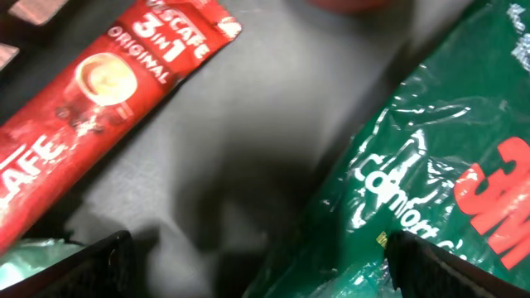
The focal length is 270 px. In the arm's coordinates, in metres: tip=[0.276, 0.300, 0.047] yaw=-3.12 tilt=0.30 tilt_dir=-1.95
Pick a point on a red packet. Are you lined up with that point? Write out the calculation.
Red packet: pixel (168, 33)
Going straight down, the gripper lands at: (255, 211)
Error right in the picture ≈ -0.033 m
Error up in the picture ≈ 0.074 m
Picture right, in the arm's axes = (cos(yaw), sin(yaw)) = (cos(-3.12), sin(-3.12)) = (-1.000, -0.022)
Picture up, in the arm's axes = (-sin(yaw), cos(yaw)) = (0.022, -1.000)
Move = error right × picture right + error up × picture up = -0.033 × (-1.000, -0.022) + 0.074 × (0.022, -1.000) = (0.035, -0.073) m
Target = tip + move = (0.276, 0.300) + (0.035, -0.073) = (0.311, 0.227) m
Distance to move = √(0.035² + (-0.073)²) = 0.081 m
Lined up (within 0.02 m)? 0.081 ≥ 0.02, so no
